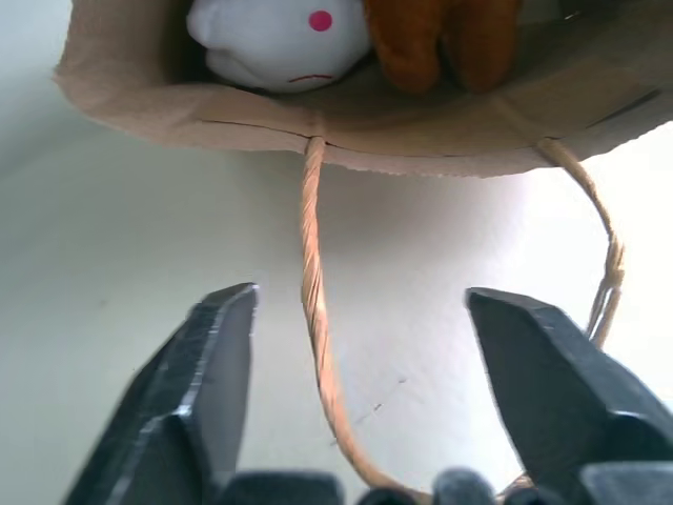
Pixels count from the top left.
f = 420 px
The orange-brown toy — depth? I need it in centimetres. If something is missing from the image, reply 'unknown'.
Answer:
approx. 15.4 centimetres
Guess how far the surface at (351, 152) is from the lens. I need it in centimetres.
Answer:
approx. 13.3 centimetres
